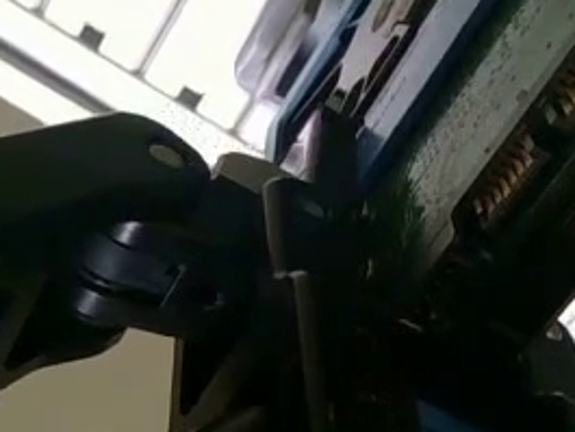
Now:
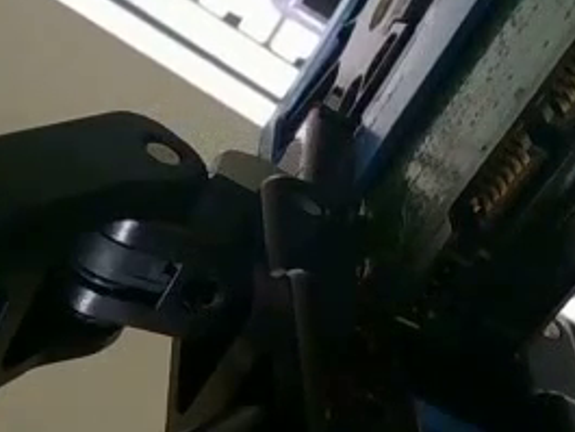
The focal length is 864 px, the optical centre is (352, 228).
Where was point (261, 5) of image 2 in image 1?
[225, 83]
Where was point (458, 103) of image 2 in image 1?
moved
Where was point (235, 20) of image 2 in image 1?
[193, 99]
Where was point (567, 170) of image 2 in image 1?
moved
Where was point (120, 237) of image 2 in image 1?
moved
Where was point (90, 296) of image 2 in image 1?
on the gripper
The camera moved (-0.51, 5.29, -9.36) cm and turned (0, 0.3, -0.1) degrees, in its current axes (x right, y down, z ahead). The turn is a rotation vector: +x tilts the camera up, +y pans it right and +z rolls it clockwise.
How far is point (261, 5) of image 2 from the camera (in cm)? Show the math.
In image 1: (225, 83)
Lens distortion: small
Without the rotation = (225, 83) rotated by (0, -0.3, 0.1) degrees = (221, 83)
Shift in y = 83 - 5 = 78 px
Pixels from centre = 83 - 228 = -145 px
Depth = (focal length * move down - pixels from centre * move ahead) / shift = (864 * 5.29 - (-145) * (-9.36)) / 78 = (4570.56 - 1357.2) / 78 = 3213.36 / 78 = 41.2 cm
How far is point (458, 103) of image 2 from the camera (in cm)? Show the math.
In image 1: it moved, so can't triangulate
Estimated depth ≈ 12.5 cm
